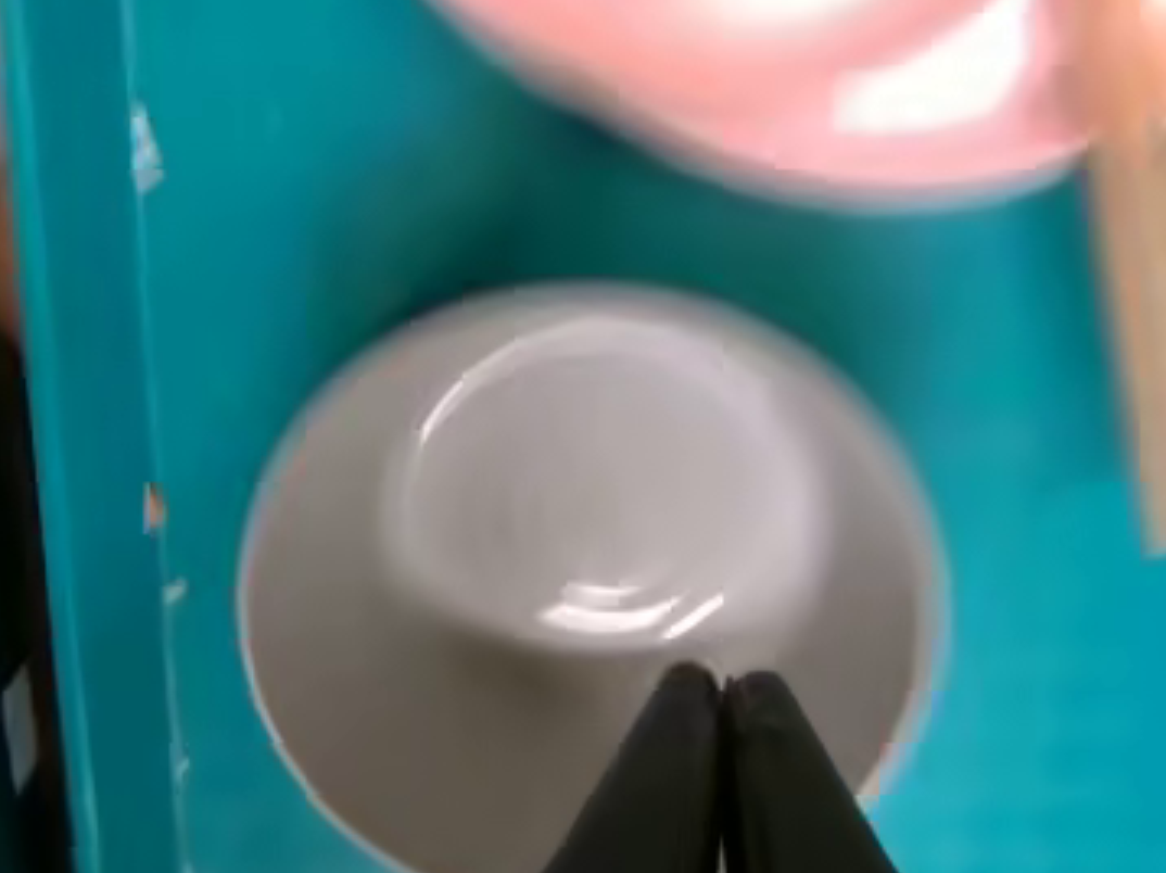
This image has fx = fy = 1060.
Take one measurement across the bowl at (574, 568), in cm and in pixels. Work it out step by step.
Actual span ≈ 11.8 cm
Edge pixels: (252, 677), (907, 470)
Span in pixels = √((907 − 252)² + (677 − 470)²) = 687 px
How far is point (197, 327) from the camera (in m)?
0.212
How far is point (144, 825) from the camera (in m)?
0.231
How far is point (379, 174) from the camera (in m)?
0.206
